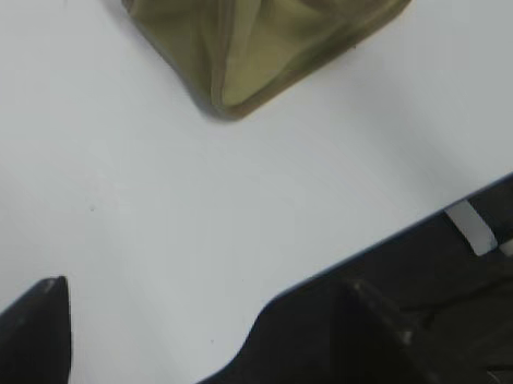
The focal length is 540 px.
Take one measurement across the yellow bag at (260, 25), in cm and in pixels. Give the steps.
True span ≈ 20.2 cm
Endpoints: (135, 25), (383, 25)
Apparent span = 383 − 135 = 248 px
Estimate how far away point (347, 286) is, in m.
0.11
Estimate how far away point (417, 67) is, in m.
0.43
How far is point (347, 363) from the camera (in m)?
0.11
